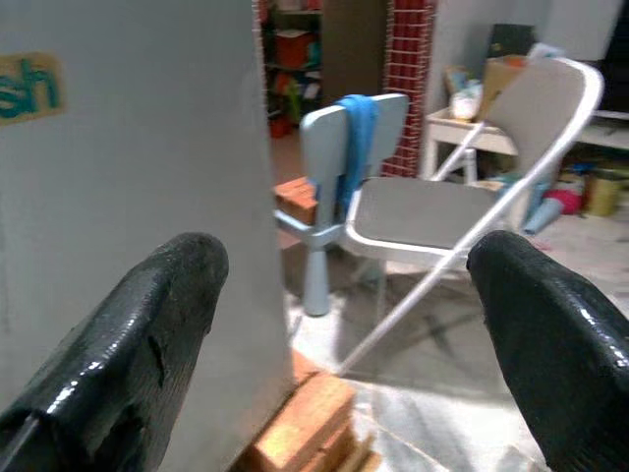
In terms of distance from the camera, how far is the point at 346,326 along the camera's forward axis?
114.7cm

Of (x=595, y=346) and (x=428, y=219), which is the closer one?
(x=595, y=346)

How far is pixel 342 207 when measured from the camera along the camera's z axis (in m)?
1.077

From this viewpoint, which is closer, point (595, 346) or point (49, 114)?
point (595, 346)

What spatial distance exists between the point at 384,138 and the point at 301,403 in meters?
0.705

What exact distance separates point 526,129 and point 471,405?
63.3 cm

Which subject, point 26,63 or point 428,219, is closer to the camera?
point 26,63

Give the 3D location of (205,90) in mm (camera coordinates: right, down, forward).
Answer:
(-111, -147, 404)

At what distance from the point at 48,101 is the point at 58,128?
20 millimetres

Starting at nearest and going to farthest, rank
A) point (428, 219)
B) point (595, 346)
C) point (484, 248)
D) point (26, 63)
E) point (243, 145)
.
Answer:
point (595, 346) < point (484, 248) < point (26, 63) < point (243, 145) < point (428, 219)

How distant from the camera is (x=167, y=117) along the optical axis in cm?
37.5

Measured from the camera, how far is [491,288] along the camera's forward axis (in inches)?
3.60

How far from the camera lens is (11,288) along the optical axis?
301 mm

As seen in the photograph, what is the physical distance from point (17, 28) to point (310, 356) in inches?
37.18

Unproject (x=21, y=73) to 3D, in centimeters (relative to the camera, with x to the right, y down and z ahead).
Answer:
(-19.9, -10.9, 26.7)

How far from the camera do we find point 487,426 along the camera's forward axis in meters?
0.885

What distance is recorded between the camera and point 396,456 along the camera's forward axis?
838mm

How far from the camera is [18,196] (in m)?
0.287

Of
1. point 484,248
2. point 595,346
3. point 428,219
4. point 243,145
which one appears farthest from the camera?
point 428,219

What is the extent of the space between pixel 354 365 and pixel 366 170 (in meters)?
0.520

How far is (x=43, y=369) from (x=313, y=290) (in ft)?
3.626

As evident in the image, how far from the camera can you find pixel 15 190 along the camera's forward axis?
0.932 feet

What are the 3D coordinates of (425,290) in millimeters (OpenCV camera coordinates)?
(232, 119, 826)
